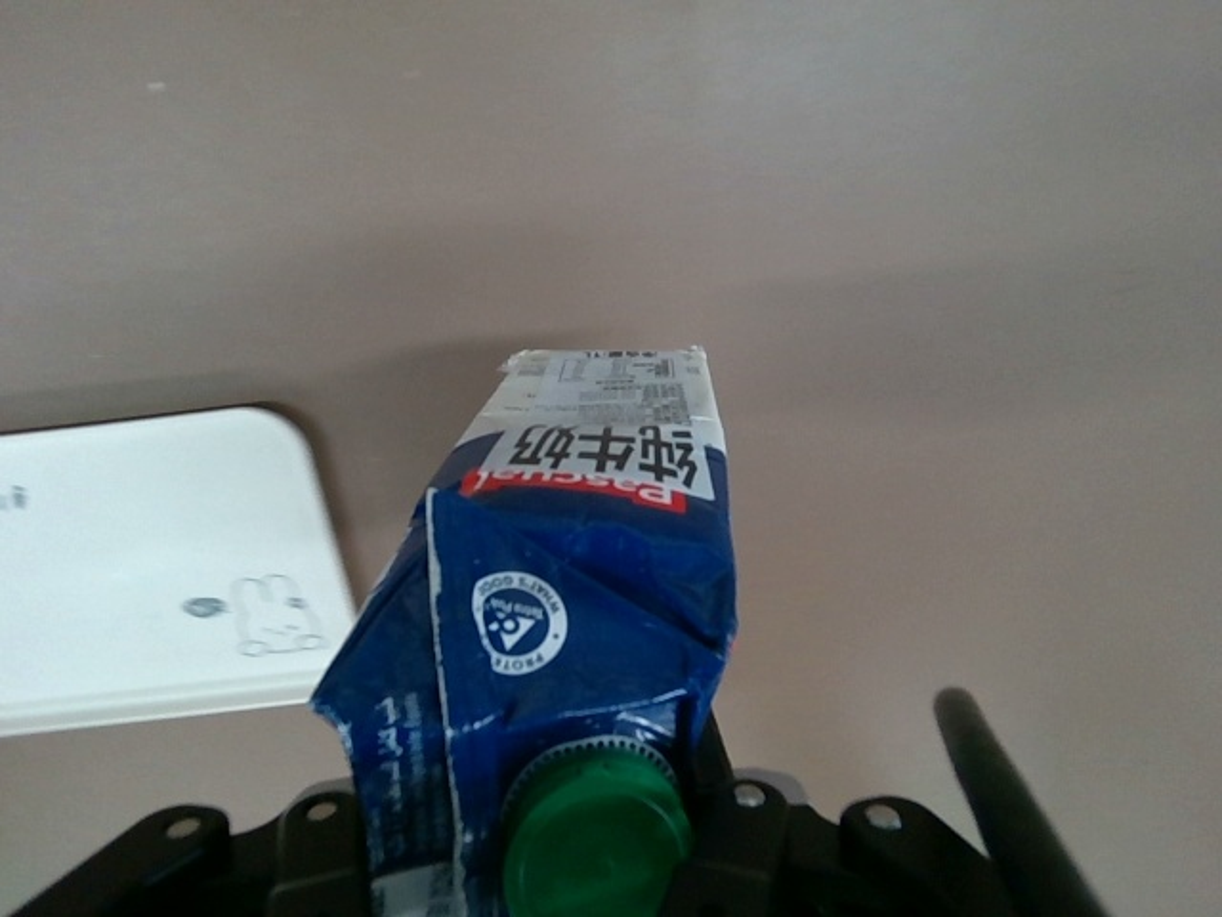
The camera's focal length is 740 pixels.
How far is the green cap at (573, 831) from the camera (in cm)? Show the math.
Physical size ~ 2.8 cm
Opposite edges: (506, 831), (692, 831)
Apparent size = 692 - 506 = 186 px
Depth = focal length * physical size / apparent size = 740 * 2.8 / 186 = 11.1 cm
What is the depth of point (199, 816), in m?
0.107
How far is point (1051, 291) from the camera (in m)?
0.442
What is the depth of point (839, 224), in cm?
42.4
